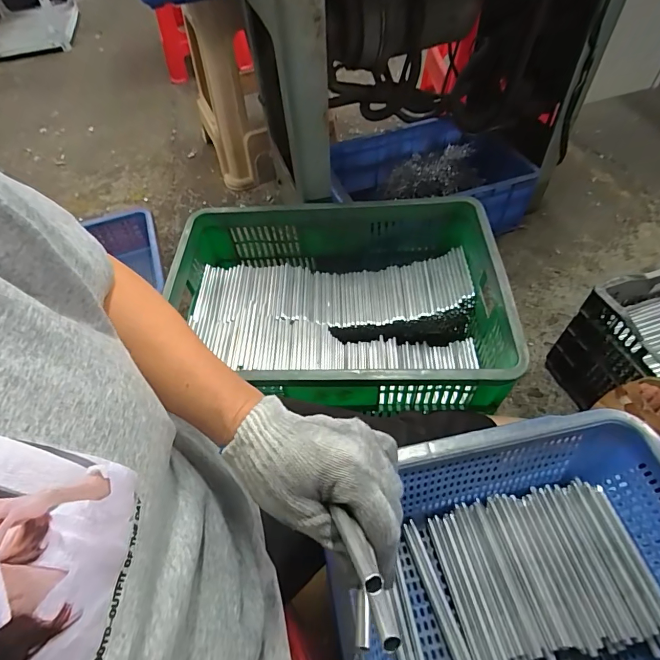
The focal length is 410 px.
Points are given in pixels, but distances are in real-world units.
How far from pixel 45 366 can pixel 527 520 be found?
0.49m

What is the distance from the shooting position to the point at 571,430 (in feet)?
1.39

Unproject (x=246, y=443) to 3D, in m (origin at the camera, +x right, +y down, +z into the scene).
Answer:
(-0.054, 0.074, 0.265)

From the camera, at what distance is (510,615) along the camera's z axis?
16.54 inches

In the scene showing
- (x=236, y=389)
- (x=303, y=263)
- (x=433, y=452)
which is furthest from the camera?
(x=303, y=263)

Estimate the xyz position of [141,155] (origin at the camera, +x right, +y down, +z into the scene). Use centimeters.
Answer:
(-73.9, -68.6, 160.3)

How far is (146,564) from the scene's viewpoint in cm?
18.7

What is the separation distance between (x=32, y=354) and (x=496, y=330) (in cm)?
71.1

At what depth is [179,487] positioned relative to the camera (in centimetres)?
28.0

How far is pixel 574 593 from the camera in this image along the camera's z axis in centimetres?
42.4

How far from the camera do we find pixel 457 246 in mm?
924

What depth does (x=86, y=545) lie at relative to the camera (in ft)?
0.51

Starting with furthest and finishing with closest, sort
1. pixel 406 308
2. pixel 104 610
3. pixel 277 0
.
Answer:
pixel 406 308, pixel 277 0, pixel 104 610

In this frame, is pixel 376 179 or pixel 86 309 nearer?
pixel 86 309

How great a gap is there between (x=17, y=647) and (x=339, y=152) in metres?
1.27

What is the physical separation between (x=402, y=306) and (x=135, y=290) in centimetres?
63.8

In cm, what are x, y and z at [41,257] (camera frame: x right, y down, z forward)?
(-14.2, -3.6, 20.2)

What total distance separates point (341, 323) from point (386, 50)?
1.905ft

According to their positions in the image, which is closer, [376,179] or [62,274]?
[62,274]

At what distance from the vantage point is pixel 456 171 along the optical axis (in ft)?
3.90

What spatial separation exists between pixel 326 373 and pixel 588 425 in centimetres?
34.3

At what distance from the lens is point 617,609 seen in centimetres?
40.8
